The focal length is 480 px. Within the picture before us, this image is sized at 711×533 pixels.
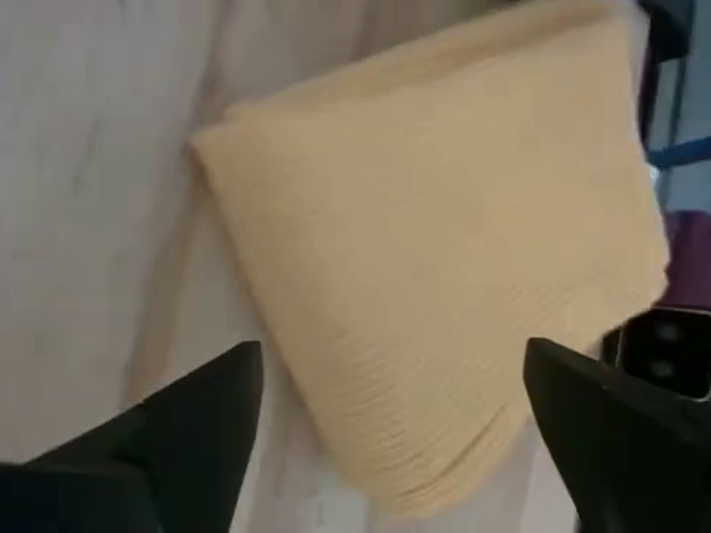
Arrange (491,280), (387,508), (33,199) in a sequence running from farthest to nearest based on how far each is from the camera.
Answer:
1. (491,280)
2. (387,508)
3. (33,199)

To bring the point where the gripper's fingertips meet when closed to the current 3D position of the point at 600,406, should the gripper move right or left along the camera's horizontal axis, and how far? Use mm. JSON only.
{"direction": "right", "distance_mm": 33}

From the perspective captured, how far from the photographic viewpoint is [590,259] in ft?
0.670

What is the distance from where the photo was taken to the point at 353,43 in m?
0.176

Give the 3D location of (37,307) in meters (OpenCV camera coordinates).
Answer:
(-0.084, 0.011, 0.124)

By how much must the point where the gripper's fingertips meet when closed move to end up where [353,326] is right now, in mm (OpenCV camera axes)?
(-9, -2, 32)

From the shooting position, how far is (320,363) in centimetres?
14.2

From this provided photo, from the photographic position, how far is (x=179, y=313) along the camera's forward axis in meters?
0.144

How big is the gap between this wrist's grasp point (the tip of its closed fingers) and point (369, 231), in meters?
0.048

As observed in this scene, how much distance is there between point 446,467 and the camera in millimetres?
157

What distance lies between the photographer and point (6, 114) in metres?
0.120

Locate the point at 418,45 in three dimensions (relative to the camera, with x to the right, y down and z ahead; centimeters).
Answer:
(2.3, -8.0, 17.5)

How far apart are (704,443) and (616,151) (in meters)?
0.176

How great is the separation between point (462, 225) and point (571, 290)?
6.3 centimetres

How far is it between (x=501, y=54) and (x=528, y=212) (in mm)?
60

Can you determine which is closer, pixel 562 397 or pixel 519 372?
pixel 562 397

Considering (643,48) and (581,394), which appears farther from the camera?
(643,48)

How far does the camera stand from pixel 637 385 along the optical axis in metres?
0.080

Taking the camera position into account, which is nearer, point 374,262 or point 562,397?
point 562,397

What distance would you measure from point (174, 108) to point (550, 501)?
0.246m

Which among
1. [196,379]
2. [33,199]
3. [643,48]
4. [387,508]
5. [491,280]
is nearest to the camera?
[196,379]

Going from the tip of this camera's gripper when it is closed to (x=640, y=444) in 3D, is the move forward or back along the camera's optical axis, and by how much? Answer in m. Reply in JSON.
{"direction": "back", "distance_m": 0.039}

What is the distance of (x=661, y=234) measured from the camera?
0.722 ft

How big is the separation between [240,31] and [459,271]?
108mm

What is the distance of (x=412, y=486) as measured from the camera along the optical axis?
0.154 m

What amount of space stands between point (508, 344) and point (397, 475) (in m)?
0.064

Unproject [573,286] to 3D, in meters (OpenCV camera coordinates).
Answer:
(0.091, 0.008, 0.200)
